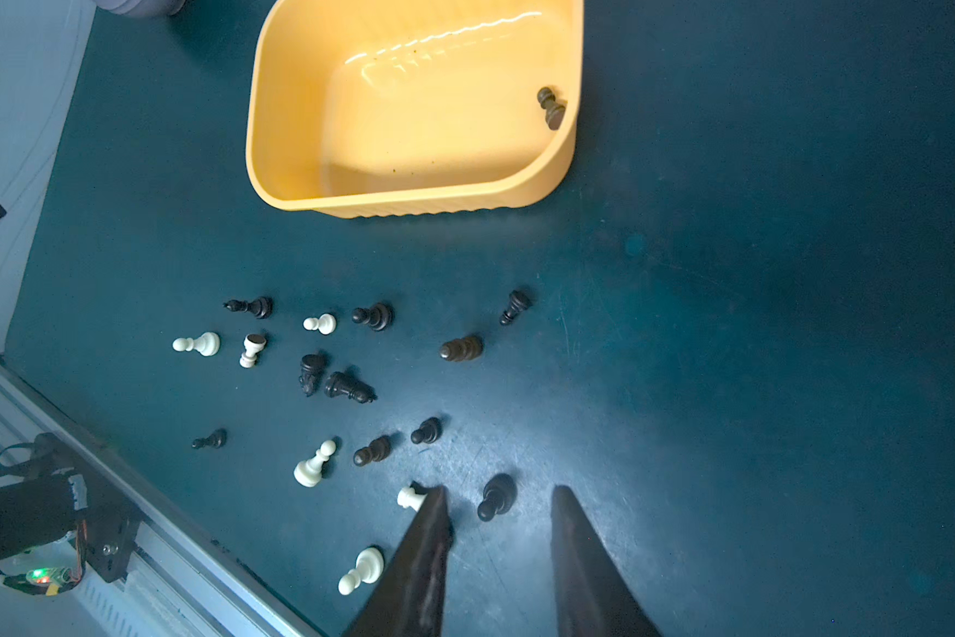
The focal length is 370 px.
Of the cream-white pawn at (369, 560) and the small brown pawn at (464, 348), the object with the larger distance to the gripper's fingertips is the cream-white pawn.
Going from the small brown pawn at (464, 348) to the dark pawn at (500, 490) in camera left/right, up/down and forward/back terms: 0.024 meters to the right, 0.090 meters down and 0.001 meters back.
